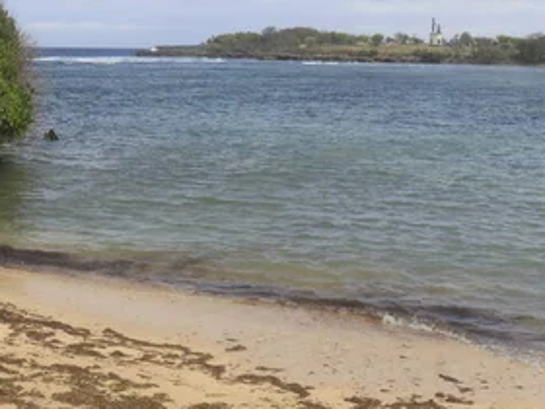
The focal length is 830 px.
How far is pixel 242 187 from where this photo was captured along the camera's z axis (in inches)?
831

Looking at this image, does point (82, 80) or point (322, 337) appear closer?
point (322, 337)

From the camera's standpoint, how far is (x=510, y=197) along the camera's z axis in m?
20.9

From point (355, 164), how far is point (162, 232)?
36.5ft

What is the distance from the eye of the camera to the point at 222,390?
26.4 feet

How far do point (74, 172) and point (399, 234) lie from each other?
1053 cm

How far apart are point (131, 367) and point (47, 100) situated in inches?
1646

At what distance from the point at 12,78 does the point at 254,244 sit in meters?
9.82

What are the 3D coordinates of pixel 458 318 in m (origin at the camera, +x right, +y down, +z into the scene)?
(2.47, 1.52, 11.69)

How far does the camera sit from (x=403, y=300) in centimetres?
1230

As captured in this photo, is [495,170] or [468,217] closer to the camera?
[468,217]

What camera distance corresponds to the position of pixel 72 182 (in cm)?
2137

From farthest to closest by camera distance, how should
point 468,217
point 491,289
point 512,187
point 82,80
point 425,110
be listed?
point 82,80 > point 425,110 > point 512,187 > point 468,217 > point 491,289

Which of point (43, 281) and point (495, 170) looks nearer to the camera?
point (43, 281)

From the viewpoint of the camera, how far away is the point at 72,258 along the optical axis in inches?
544

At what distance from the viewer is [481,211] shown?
62.1ft

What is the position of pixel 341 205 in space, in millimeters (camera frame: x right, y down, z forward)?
(1524, 10, 19042)

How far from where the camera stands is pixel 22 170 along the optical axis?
2280 centimetres

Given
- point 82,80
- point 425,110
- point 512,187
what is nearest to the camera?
point 512,187

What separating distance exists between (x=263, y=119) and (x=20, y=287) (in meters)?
30.2

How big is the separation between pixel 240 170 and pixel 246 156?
3.10 meters

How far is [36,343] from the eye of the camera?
8.81 metres

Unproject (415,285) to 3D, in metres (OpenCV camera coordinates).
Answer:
(2.14, 1.21, 13.07)
